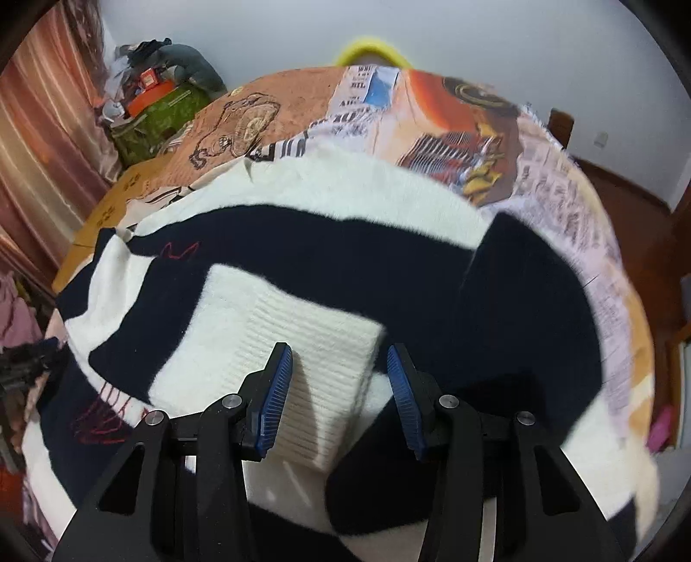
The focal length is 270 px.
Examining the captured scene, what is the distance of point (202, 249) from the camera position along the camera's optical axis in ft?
0.614

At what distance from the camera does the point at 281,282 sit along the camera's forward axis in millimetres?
150

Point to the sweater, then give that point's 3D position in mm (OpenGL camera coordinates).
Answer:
(302, 241), at (-22, 28, -164)

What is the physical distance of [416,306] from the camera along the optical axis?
0.128m

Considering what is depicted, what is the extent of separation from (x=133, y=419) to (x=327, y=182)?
0.237 metres

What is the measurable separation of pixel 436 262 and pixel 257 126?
448mm

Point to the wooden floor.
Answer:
(660, 241)

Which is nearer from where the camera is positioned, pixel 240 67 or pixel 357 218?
pixel 357 218

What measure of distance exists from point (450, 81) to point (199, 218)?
0.499 meters

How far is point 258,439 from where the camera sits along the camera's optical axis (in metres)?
0.064

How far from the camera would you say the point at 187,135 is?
1.714 ft

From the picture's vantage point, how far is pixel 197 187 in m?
0.319

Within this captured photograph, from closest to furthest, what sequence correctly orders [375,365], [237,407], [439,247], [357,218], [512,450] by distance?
[512,450]
[237,407]
[375,365]
[439,247]
[357,218]

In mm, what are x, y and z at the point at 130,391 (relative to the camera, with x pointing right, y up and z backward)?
(-145, -73, -135)

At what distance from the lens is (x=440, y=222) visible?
0.507 feet

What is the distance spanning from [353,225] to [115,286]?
228 mm

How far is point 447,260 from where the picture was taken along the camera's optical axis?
0.454ft

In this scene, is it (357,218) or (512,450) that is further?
(357,218)

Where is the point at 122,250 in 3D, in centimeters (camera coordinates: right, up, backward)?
(-22.4, 3.8, -20.9)
